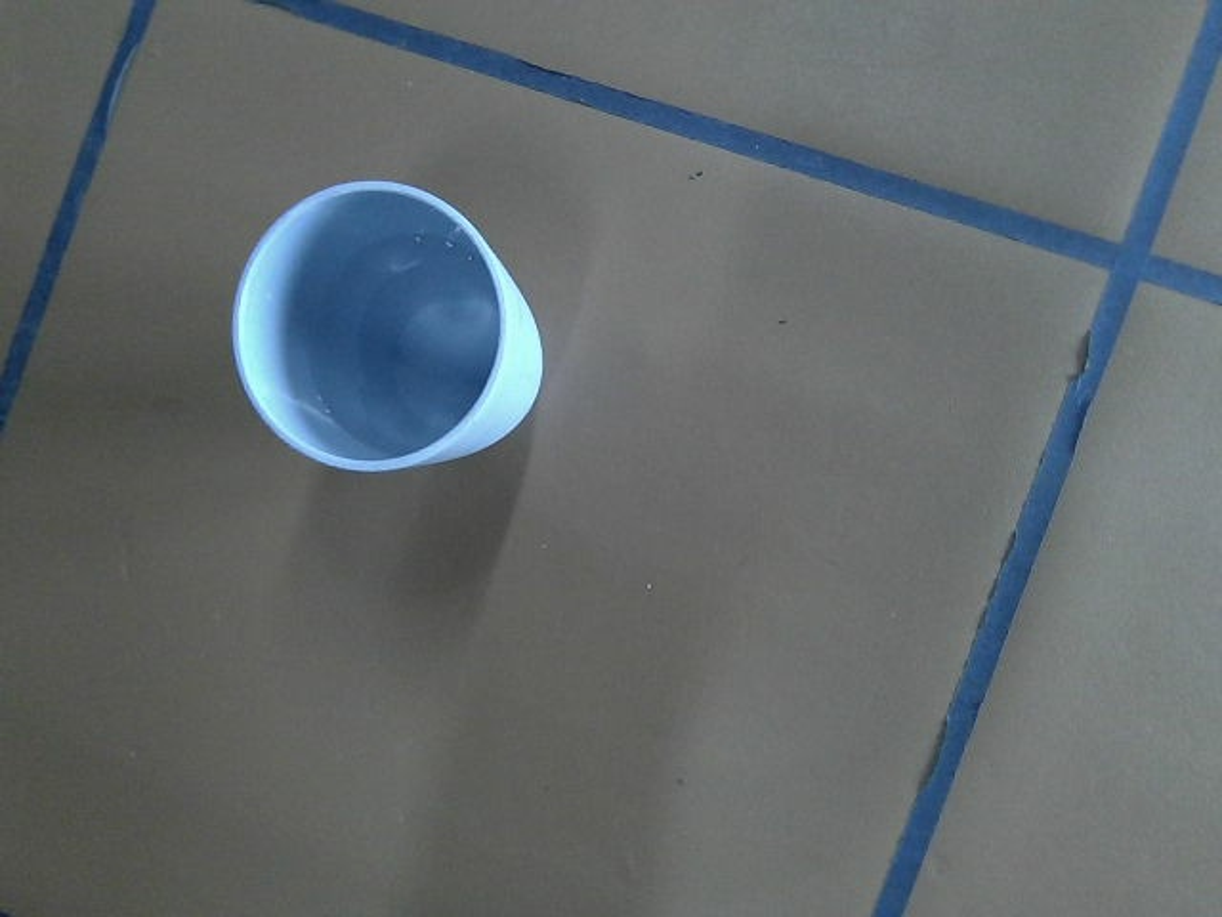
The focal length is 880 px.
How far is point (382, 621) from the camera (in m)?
0.344
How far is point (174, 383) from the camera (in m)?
0.356
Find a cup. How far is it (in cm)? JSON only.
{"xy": [388, 348], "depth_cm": 32.5}
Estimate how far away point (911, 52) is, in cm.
32.6
